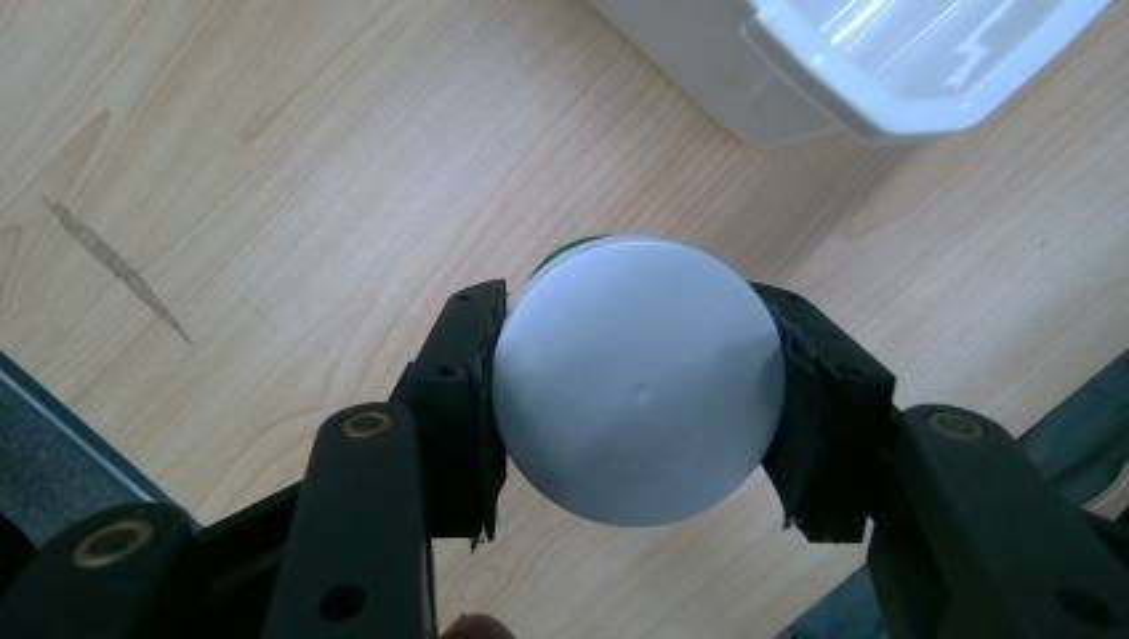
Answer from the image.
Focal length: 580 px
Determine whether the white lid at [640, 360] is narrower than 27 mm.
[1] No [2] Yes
[1]

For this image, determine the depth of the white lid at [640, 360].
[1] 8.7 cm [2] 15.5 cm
[1]

